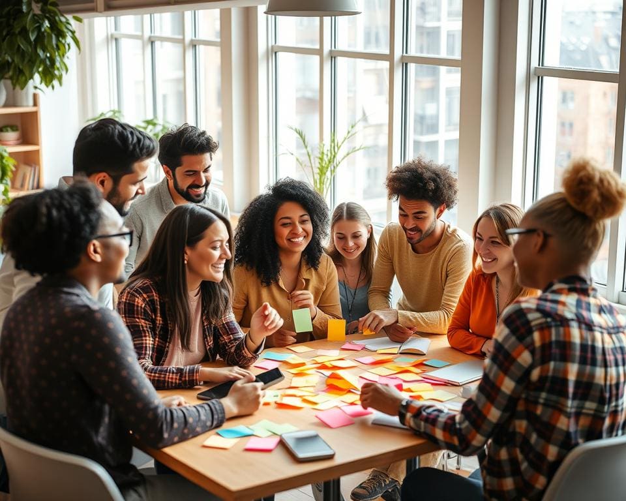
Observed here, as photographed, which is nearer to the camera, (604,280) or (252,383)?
(252,383)

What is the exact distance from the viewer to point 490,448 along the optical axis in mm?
2023

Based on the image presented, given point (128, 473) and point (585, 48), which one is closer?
point (128, 473)

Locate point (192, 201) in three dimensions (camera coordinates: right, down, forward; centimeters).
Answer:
(-56, -23, 377)

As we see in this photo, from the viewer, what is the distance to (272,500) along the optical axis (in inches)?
115

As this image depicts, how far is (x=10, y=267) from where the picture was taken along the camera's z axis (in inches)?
102

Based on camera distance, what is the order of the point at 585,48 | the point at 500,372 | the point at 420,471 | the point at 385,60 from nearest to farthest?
1. the point at 500,372
2. the point at 420,471
3. the point at 585,48
4. the point at 385,60

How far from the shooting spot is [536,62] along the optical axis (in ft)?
12.6

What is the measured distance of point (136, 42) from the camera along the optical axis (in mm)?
7273

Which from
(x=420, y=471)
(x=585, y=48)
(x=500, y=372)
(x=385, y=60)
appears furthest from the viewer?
(x=385, y=60)

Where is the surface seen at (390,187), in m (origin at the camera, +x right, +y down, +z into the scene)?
(0.33, -0.27, 3.51)

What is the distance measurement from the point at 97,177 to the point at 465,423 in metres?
1.68

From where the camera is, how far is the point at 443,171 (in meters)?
3.49

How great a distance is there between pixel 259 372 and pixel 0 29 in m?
4.42

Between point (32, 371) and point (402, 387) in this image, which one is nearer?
point (32, 371)

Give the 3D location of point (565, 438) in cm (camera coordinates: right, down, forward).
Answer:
(60, 44, 192)

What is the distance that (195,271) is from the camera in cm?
273

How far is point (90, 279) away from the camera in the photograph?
203 cm

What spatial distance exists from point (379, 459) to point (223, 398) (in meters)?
0.52

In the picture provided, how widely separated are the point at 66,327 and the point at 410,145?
3.20 metres

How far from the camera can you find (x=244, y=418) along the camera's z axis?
2.32m

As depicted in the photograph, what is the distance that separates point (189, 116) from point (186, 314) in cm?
408

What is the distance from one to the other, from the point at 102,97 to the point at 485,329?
5.61 metres
